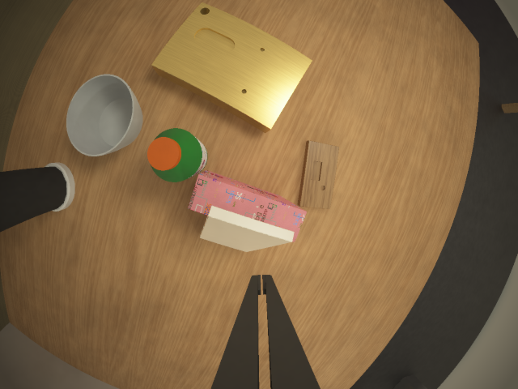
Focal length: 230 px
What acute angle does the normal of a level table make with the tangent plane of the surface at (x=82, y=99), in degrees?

Roughly 8 deg

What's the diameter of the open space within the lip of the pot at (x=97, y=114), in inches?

Roughly 4.5 in

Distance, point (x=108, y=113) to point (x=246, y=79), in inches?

Roughly 9.5 in

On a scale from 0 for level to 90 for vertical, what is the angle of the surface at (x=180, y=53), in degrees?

Roughly 0 deg

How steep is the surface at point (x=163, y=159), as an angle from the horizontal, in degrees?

Roughly 0 deg

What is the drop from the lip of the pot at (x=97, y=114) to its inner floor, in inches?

Roughly 3.0 in

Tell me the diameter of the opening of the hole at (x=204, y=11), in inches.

Roughly 0.6 in

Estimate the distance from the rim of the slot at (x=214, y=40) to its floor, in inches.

Roughly 0.2 in

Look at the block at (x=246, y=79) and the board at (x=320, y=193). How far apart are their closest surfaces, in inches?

Roughly 2.7 in

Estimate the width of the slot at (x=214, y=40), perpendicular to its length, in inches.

Roughly 1.3 in

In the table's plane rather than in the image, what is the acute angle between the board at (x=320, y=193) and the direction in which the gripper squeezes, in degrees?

Roughly 81 deg

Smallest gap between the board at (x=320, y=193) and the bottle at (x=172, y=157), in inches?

Roughly 6.3 in

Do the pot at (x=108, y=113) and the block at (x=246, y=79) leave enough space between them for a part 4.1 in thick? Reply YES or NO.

NO

